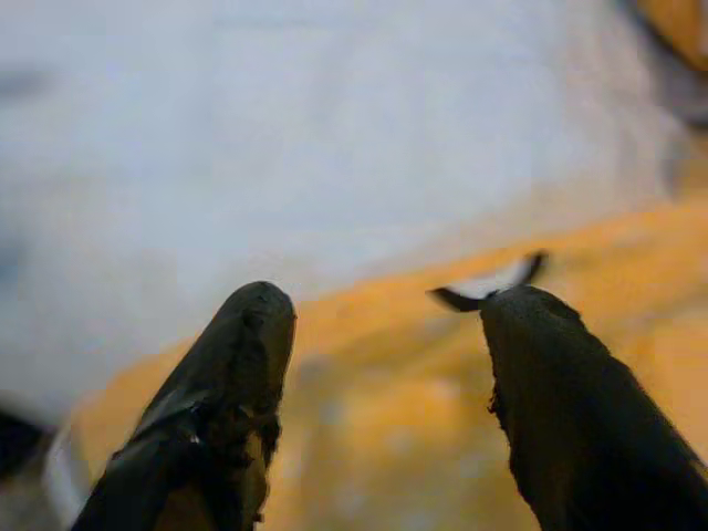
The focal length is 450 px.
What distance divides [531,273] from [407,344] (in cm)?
6.3

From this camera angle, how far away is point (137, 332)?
0.608 ft

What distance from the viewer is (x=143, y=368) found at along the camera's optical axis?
17.9cm

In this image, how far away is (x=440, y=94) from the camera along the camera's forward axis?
0.735 feet

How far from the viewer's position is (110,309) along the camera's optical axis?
0.618 feet

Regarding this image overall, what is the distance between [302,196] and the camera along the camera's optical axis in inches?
7.94

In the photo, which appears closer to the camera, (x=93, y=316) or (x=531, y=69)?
(x=93, y=316)

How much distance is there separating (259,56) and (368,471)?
0.198m

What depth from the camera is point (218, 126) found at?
0.212 m

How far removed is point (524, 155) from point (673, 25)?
12.4cm

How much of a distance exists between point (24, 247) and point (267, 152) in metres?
0.113

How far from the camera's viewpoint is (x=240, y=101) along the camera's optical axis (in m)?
0.218

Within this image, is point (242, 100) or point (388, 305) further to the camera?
point (242, 100)

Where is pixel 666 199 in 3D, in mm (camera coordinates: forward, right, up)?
(205, 144, 30)

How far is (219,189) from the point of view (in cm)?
20.1

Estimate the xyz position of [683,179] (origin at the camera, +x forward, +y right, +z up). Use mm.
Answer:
(211, 156, 40)

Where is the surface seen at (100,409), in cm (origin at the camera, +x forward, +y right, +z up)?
(17.5, -9.8, -5.6)

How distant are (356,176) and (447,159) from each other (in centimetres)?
4.4

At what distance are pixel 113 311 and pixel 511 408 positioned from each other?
16.7 cm

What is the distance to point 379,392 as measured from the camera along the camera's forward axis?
0.157 m
